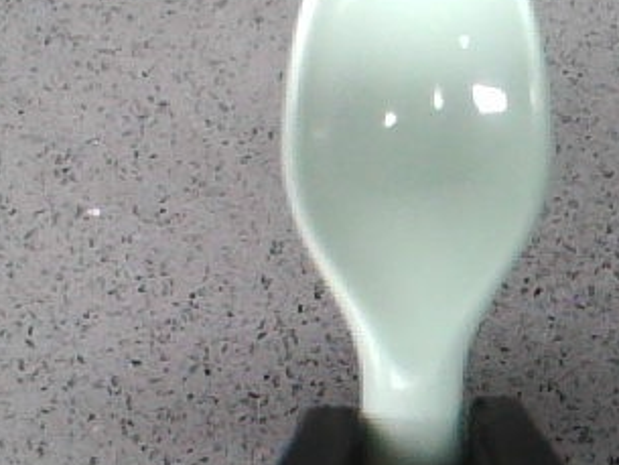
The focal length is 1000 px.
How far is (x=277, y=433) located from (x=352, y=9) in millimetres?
173

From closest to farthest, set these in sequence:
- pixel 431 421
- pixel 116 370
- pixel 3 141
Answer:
1. pixel 431 421
2. pixel 116 370
3. pixel 3 141

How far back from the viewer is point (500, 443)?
103 millimetres

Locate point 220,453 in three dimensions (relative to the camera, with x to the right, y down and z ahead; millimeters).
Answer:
(-24, 62, 285)

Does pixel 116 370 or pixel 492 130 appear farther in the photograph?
pixel 116 370

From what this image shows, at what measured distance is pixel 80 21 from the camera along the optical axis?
0.326 meters

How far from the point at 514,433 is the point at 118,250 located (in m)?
0.214

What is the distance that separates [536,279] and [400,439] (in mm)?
175

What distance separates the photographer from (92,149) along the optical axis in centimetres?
31.5

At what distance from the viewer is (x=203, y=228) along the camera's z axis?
11.90 inches

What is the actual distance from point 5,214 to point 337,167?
0.204 m

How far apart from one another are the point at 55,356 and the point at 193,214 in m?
0.056

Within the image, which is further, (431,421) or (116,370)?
(116,370)

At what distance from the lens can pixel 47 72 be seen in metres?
0.324

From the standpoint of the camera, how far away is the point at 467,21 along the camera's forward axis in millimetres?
133

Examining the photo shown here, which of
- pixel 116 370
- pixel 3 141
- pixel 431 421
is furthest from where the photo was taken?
pixel 3 141

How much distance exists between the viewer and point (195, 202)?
1.000ft

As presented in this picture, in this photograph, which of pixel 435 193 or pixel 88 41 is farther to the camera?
pixel 88 41

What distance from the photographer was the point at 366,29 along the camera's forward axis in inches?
5.28

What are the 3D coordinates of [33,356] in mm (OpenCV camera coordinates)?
(-79, 36, 302)

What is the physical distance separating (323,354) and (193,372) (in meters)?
0.038

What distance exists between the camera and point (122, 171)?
1.021ft

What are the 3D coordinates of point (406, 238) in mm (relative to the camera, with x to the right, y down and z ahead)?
(13, 1, 129)
